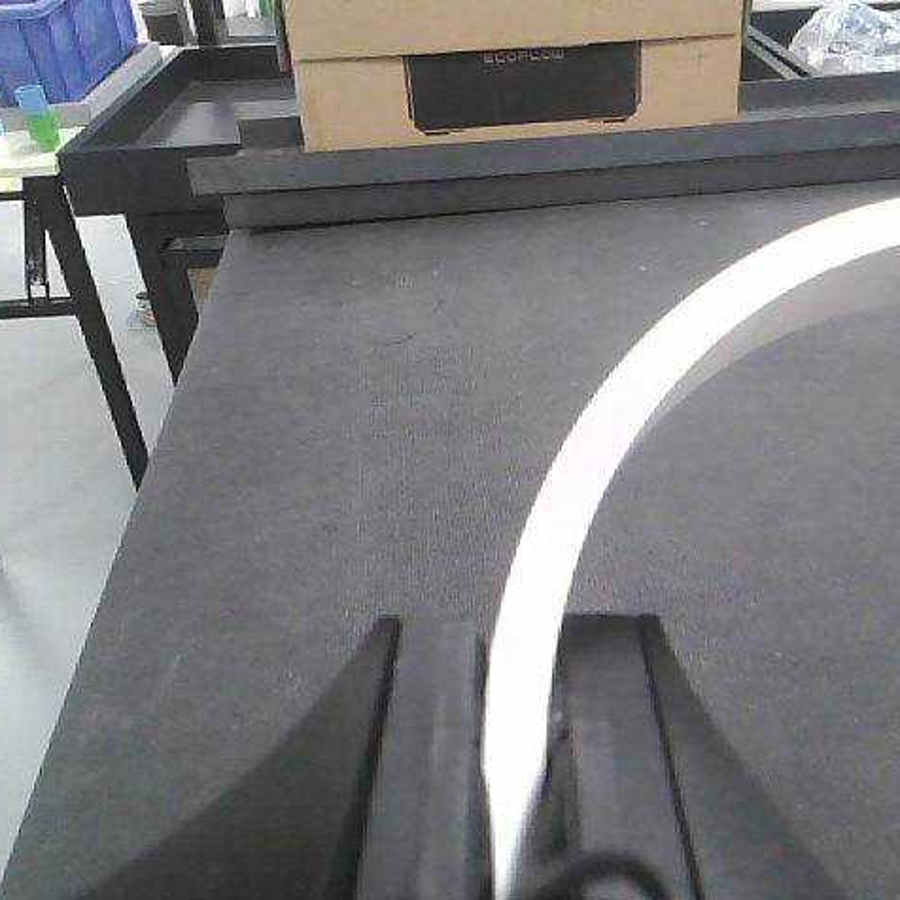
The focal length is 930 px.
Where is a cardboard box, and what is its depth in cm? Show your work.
Position in the image: (373, 103)
Edges: (299, 107), (739, 79)
Apparent span = √((739 - 299)² + (107 - 79)²) = 441 px
Physical span ≈ 44.9 cm
Depth = focal length × physical span / apparent span = 930 × 44.9 / 441 = 94.7 cm
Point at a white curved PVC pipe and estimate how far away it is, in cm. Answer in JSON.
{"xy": [730, 316], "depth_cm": 12.1}
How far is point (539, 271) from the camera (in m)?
0.858
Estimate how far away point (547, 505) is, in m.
0.113
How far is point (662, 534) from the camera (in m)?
0.533
